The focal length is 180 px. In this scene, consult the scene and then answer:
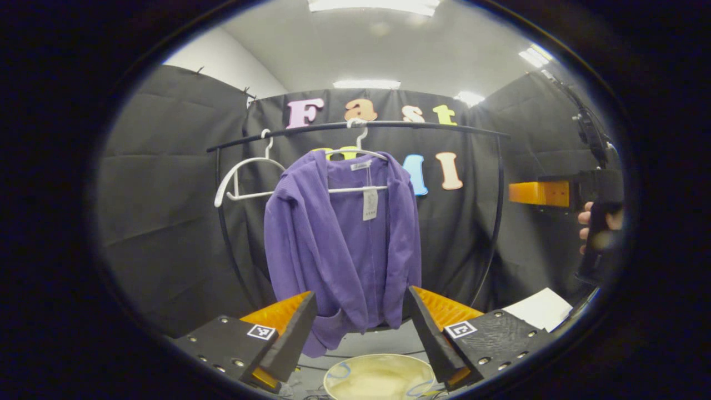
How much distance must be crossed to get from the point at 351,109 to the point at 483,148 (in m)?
1.078

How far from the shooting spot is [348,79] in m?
2.475

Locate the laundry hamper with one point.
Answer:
(379, 361)

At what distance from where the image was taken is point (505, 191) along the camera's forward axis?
84.3 centimetres

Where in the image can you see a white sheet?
(539, 308)

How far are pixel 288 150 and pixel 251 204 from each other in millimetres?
488

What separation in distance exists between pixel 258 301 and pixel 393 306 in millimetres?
892

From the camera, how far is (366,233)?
464mm

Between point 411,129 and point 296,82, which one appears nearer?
point 411,129

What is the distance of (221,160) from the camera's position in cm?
87.1

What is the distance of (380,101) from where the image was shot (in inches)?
46.64

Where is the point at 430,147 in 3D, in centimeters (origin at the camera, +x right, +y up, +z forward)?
(54.5, 46.9, 116.3)

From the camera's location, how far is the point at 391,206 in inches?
18.42

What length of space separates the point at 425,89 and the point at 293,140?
3074 mm

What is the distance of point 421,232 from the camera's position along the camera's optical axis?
113.4cm

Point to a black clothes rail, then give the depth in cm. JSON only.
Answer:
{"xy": [385, 124], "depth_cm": 39.6}

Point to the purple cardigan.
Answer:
(344, 233)

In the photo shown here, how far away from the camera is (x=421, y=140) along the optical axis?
1165mm

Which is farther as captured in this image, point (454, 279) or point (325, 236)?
point (454, 279)

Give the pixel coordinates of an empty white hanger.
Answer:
(226, 178)

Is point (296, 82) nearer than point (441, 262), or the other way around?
point (441, 262)

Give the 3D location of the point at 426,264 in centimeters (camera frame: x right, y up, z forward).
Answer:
(51.4, -49.7, 114.7)
